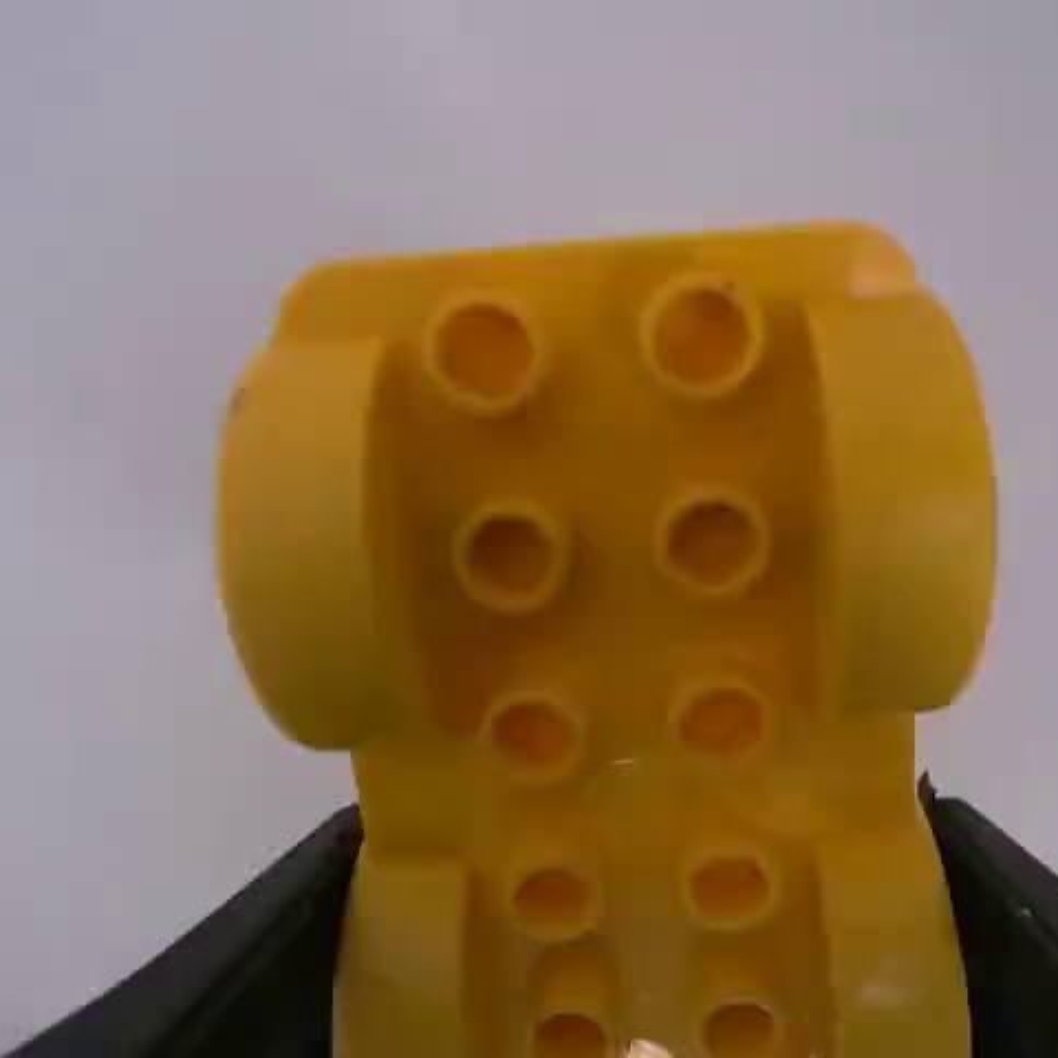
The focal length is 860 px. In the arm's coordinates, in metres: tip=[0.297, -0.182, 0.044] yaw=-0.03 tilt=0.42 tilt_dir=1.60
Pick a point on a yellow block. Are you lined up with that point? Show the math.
Yellow block: at (613, 640)
Going straight down, the gripper lands at: (655, 849)
Gap right in the picture: about -0.003 m
Gap up in the picture: about 0.027 m
Picture right, in the arm's axes = (cos(yaw), sin(yaw)) = (cos(-0.03), sin(-0.03)) = (1.000, -0.030)
Picture up, in the arm's axes = (-sin(yaw), cos(yaw)) = (0.030, 1.000)
Move = gap right * picture right + gap up * picture up = -0.003 * (1.000, -0.030) + 0.027 * (0.030, 1.000) = (-0.002, 0.027) m
Goal = tip + move = (0.297, -0.182) + (-0.002, 0.027) = (0.295, -0.155) m
Length of the move = sqrt((-0.002)^2 + 0.027^2) = 0.027 m
Lined up (within 0.02 m)? 0.027 >= 0.02, so no
